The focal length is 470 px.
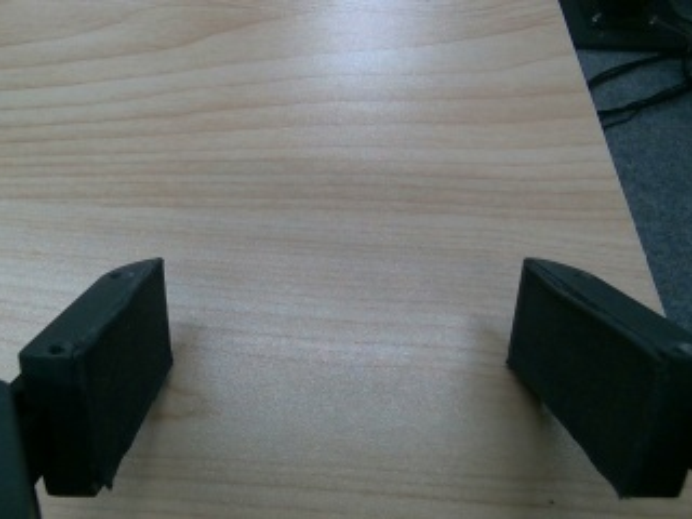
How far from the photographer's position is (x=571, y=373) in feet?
0.252

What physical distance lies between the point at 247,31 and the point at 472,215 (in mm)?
98

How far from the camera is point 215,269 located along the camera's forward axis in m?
0.112

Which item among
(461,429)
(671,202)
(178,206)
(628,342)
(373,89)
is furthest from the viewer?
(671,202)

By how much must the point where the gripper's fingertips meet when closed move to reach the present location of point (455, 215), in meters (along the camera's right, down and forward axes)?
(0.030, -0.018, 0.013)

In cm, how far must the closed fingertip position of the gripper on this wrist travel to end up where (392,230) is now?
2.1

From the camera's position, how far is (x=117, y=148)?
0.420 feet

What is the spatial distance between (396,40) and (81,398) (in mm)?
145

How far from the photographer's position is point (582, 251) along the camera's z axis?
0.123 meters

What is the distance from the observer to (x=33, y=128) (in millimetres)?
129

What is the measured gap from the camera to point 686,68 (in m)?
1.287

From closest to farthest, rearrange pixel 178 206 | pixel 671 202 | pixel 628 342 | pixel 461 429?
pixel 628 342 → pixel 461 429 → pixel 178 206 → pixel 671 202

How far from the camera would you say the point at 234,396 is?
0.322 feet

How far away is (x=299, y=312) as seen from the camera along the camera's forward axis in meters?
0.109

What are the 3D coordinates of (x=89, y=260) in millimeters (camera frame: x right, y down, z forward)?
(-63, 0, 110)

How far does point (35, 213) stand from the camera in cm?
11.6

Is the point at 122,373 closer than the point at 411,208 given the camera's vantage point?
Yes

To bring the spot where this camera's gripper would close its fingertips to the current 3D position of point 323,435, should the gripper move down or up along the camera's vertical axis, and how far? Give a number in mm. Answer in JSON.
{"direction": "down", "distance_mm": 30}

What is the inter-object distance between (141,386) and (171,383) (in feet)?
0.082

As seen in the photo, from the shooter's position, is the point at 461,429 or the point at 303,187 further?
the point at 303,187

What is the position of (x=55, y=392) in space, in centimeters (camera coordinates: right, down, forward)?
(-3.7, 1.7, 5.7)

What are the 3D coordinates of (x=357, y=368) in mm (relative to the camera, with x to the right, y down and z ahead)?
(2, 24, 103)

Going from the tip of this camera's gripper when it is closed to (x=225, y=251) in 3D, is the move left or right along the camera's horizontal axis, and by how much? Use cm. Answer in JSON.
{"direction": "left", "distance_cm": 2.8}

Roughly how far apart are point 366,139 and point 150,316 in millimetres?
83

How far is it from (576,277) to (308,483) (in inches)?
2.44

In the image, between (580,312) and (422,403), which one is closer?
(580,312)

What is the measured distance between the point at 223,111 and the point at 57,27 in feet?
0.240
